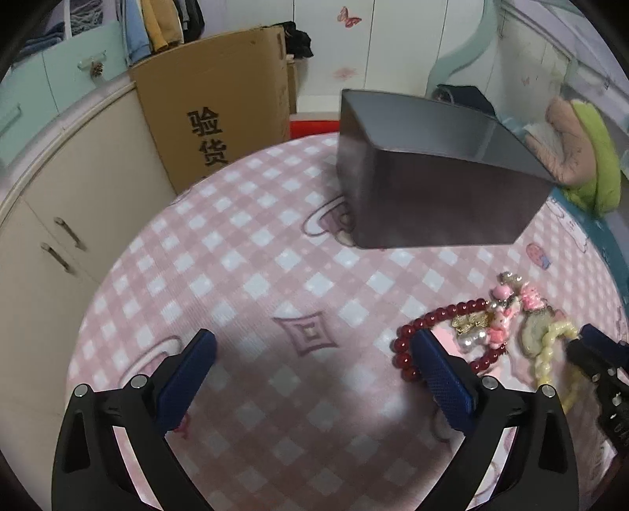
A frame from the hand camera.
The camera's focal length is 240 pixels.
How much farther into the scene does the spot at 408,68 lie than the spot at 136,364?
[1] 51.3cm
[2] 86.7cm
2
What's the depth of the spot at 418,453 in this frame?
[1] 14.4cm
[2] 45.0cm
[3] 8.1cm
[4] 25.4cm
3
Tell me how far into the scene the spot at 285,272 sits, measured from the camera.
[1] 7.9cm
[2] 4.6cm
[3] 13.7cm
3
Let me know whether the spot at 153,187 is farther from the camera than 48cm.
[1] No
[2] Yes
2
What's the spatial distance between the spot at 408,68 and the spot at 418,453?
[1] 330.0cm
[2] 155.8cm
2
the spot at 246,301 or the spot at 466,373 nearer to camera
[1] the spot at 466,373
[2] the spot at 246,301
1
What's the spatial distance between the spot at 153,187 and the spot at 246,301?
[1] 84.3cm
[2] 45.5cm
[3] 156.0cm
1
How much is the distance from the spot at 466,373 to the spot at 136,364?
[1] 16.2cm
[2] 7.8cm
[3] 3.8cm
1
